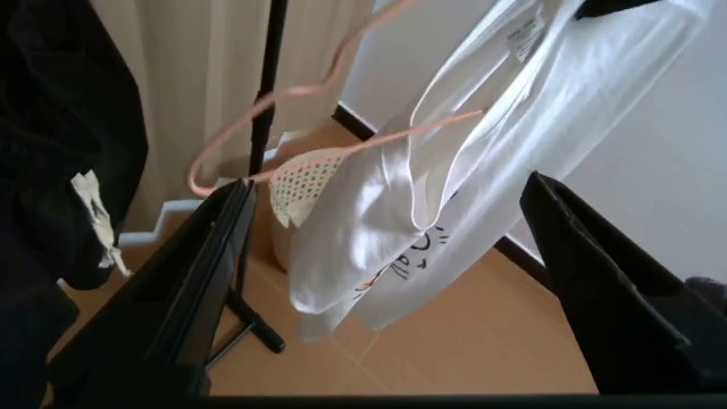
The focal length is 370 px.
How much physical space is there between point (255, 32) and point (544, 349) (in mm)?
1479

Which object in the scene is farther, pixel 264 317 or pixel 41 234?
pixel 264 317

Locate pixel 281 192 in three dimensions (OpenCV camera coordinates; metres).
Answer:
(-0.270, -0.035, 1.245)

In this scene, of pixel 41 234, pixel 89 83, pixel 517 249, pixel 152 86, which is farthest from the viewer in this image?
pixel 517 249

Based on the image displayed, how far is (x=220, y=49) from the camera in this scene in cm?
92.8

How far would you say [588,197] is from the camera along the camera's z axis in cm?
130.1

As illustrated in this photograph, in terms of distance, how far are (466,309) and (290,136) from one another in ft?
3.360

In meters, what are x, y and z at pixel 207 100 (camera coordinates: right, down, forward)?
(-0.423, -0.280, 1.010)

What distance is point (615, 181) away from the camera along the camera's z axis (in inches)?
48.15

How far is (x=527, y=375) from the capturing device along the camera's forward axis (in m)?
1.316

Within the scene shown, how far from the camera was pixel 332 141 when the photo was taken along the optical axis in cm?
177.2

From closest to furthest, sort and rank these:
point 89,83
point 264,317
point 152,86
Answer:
1. point 89,83
2. point 152,86
3. point 264,317

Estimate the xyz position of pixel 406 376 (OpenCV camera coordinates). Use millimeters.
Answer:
(146, 570, 1203)

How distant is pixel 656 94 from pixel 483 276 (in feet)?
2.809

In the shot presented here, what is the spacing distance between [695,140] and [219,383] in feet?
4.979

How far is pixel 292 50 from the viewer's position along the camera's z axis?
3.871 feet

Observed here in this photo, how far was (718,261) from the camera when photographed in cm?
115.7

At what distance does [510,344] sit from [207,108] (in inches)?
51.90

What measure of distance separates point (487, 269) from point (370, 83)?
0.958 meters

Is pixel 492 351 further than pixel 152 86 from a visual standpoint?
Yes

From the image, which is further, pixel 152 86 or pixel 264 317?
pixel 264 317

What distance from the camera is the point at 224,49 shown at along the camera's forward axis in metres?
0.939

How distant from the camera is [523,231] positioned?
1.543m
